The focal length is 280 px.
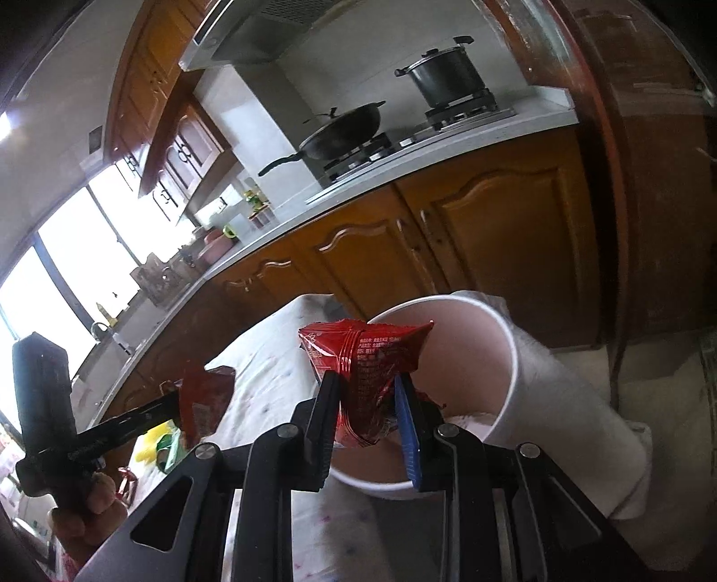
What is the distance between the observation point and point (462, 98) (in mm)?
597

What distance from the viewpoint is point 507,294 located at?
711 mm

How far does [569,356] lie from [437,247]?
23.42 inches

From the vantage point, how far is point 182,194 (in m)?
1.409

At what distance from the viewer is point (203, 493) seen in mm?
49

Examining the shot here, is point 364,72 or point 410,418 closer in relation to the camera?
point 410,418

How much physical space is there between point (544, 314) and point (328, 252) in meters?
0.712

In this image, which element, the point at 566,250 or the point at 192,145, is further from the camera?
the point at 192,145

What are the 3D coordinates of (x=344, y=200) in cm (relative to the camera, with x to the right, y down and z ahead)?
(-5.2, -28.9, 70.6)

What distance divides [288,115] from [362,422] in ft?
4.118

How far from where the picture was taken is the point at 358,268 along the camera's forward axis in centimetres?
89.1

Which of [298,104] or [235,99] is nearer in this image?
[235,99]

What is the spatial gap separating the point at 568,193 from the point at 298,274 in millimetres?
939

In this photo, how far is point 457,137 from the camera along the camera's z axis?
487 millimetres

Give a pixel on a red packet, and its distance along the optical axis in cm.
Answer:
[358, 353], 11.7 cm

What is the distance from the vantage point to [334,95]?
0.953 metres

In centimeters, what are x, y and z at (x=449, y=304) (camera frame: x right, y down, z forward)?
(8.8, -0.3, 27.3)

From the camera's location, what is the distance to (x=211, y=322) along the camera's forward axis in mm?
1482

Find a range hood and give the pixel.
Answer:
(268, 32)
